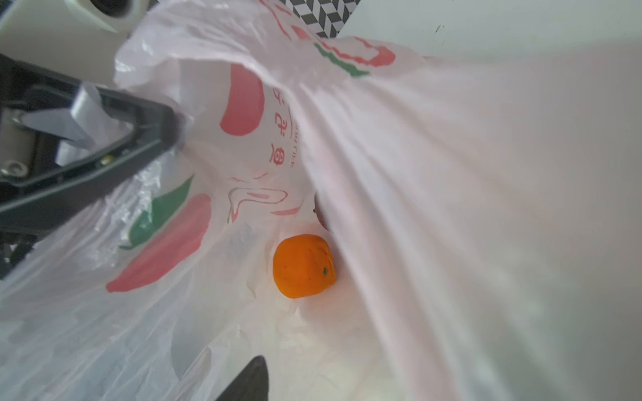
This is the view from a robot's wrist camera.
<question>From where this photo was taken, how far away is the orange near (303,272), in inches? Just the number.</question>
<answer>12.0</answer>
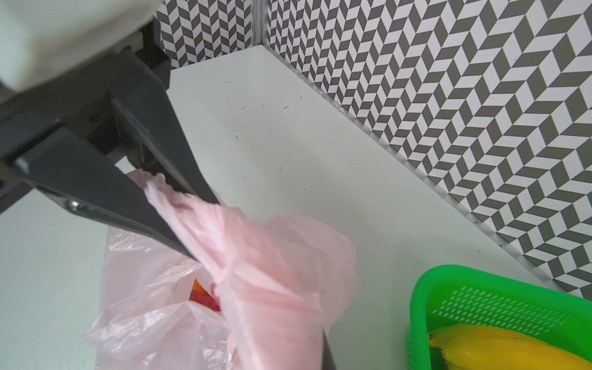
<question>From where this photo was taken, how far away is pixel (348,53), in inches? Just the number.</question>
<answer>22.3</answer>
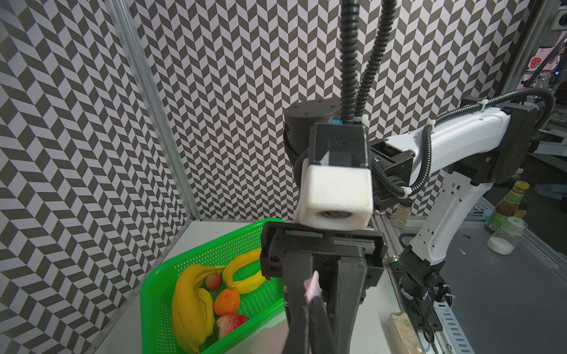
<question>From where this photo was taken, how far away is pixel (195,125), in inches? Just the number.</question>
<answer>25.0</answer>
